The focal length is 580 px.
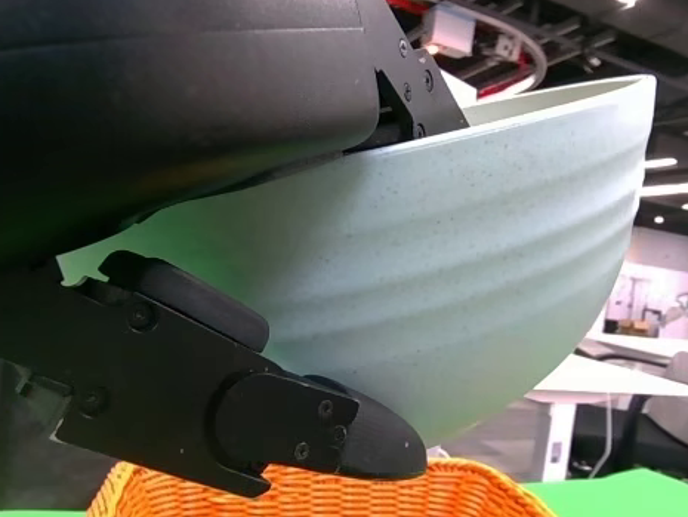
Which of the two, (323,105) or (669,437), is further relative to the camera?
(669,437)

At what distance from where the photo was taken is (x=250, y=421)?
8.5cm

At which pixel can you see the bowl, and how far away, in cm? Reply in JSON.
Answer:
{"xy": [471, 265], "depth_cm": 10.6}

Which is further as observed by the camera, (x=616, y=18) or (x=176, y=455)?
(x=616, y=18)

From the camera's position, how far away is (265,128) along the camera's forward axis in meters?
0.069

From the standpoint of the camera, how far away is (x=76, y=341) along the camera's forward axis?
0.071 meters

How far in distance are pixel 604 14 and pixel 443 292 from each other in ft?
16.015

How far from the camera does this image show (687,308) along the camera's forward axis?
2155 millimetres

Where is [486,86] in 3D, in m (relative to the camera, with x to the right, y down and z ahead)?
(1.437, -1.727, 5.841)

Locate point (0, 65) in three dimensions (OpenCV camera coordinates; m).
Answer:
(-0.030, -0.017, 0.053)

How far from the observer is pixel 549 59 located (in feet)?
16.895

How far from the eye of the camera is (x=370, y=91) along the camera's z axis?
0.266ft

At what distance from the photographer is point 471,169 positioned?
0.099 m

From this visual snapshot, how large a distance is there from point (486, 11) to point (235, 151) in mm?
5013

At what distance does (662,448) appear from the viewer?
1610mm

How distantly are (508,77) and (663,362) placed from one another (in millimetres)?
4219

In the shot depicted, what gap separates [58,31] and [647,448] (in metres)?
1.908

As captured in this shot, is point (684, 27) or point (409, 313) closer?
point (409, 313)
